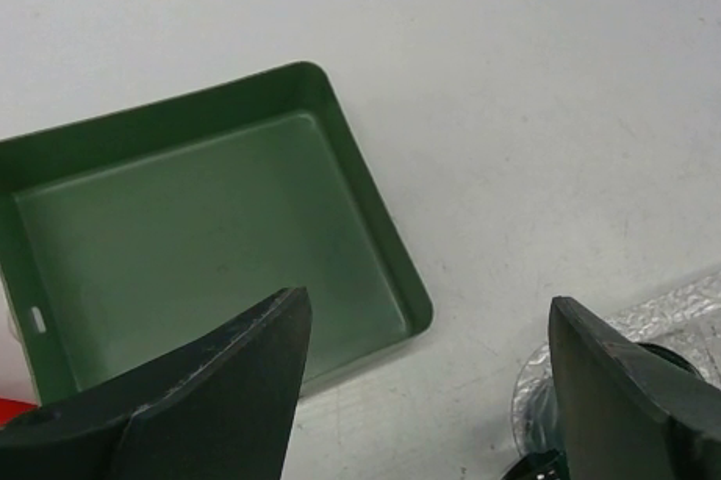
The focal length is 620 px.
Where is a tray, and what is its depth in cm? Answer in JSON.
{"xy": [143, 222], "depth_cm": 38.0}
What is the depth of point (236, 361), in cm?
10.2
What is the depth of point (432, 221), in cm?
42.6
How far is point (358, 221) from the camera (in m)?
0.411
